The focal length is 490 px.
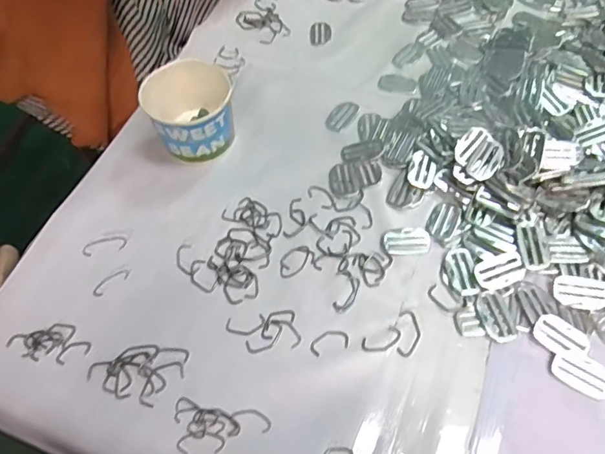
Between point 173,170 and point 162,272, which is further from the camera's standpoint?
point 173,170

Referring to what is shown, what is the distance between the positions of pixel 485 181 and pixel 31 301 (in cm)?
45.8

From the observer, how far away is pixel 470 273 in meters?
0.461

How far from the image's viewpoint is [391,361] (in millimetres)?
423

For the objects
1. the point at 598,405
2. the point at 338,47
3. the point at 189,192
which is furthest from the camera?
the point at 338,47

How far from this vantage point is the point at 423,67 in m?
0.614

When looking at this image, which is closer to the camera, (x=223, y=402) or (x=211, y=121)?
(x=223, y=402)

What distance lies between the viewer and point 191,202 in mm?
525

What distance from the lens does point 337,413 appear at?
0.402m

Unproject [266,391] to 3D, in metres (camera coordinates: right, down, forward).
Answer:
(-0.030, 0.139, 0.415)

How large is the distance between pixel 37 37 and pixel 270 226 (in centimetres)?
42.3

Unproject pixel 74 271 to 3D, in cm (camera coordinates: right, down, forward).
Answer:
(-22.4, 4.4, 48.2)

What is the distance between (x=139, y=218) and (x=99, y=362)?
152mm

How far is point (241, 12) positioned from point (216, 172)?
280mm

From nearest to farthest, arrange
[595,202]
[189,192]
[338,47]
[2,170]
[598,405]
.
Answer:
1. [598,405]
2. [595,202]
3. [189,192]
4. [338,47]
5. [2,170]

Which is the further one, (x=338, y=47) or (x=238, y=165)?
(x=338, y=47)

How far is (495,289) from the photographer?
451mm

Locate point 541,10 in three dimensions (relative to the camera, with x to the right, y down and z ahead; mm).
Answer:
(325, -295, 668)

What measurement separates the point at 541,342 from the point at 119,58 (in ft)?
2.089

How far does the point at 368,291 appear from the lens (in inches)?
18.02

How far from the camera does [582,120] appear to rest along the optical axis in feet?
1.726

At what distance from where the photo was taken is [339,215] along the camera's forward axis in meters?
0.507

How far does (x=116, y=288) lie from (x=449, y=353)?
0.315m
